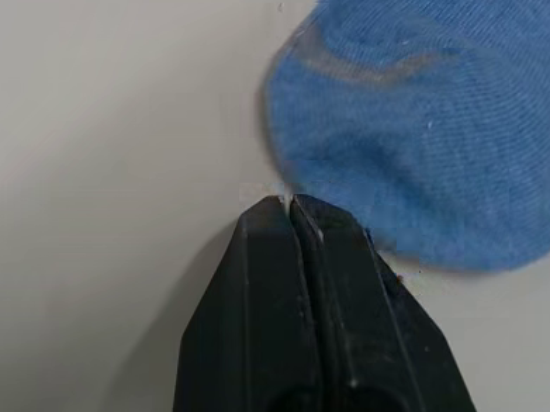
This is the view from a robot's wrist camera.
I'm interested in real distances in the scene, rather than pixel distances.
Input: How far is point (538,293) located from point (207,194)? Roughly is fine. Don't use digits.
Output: seven centimetres
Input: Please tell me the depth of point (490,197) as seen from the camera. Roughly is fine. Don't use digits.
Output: ten centimetres
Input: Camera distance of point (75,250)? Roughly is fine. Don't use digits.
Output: ten centimetres
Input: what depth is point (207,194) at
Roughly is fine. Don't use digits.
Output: ten centimetres
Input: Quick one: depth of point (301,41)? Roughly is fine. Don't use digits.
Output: eleven centimetres
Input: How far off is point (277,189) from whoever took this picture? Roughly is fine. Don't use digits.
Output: ten centimetres
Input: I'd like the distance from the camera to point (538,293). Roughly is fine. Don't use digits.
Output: eleven centimetres
